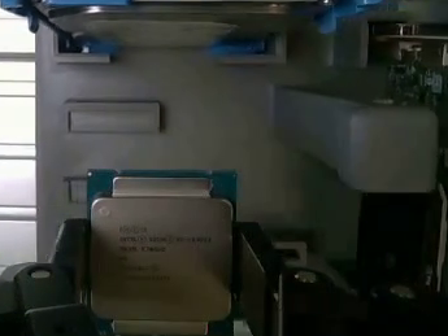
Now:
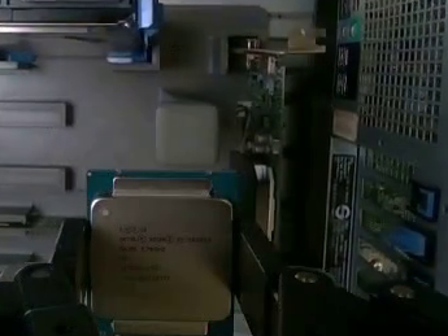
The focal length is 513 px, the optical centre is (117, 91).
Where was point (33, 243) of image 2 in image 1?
hidden
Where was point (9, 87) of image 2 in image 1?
[89, 84]
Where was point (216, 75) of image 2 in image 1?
[342, 69]
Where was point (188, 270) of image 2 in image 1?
moved
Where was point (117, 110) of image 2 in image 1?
[218, 111]
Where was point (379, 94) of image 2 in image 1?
out of view
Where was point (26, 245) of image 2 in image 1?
hidden
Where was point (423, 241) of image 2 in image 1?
out of view
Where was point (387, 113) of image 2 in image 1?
out of view
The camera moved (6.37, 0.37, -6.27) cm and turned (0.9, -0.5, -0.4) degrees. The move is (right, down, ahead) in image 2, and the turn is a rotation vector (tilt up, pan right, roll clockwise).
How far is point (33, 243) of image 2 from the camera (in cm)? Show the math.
In image 1: hidden, so can't triangulate
Depth ≈ 37.6 cm
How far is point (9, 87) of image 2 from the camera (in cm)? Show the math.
In image 1: (89, 84)
Lens distortion: small
With the camera's turn undone = (89, 84) rotated by (-0.9, 0.5, 0.4) degrees = (94, 92)
Disparity in x = 94 - 9 = 85 px
Pixels from centre = 94 - 117 = -23 px
Depth = (focal length * move right - pixels from centre * move ahead) / disparity = (513 * 6.37 - (-23) * (-6.27)) / 85 = (3267.81 - 144.21) / 85 = 3123.6 / 85 = 36.7 cm
